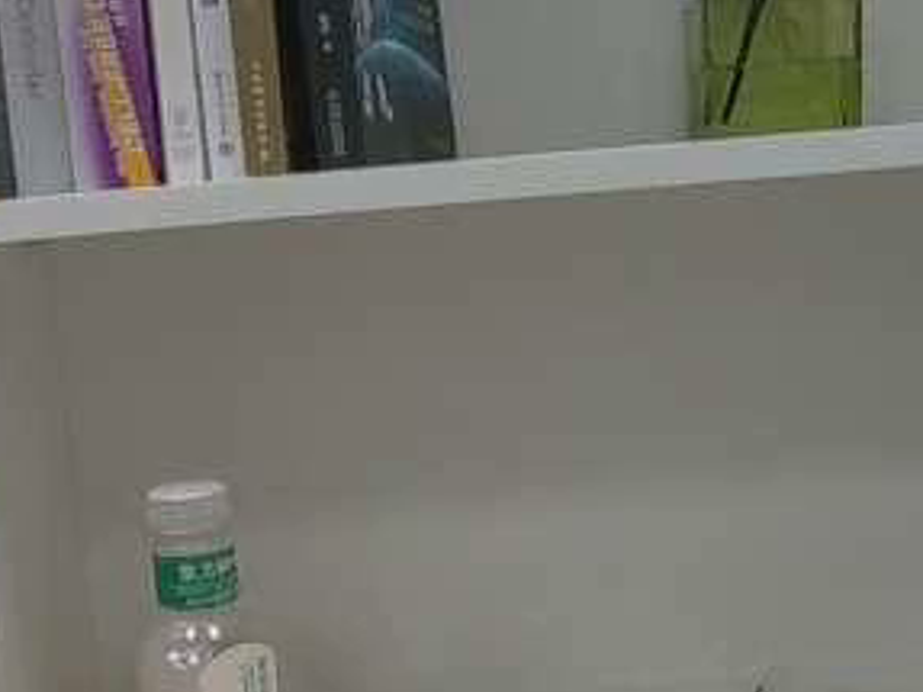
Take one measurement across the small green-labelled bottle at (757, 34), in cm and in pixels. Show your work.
True size ≈ 9.5 cm
Edges: (688, 37), (859, 31)
Size in the image = √((859 - 688)² + (37 - 31)²) = 171 px
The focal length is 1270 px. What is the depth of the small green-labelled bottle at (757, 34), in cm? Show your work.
Distance = focal length · true size / size in the image = 1270 · 9.5 / 171 = 70.6 cm
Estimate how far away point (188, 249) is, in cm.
68.7
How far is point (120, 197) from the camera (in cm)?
53.7
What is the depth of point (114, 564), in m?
0.829
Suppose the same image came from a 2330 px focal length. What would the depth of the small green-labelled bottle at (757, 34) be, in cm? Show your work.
Distance = focal length · true size / size in the image = 2330 · 9.5 / 171 = 129.4 cm
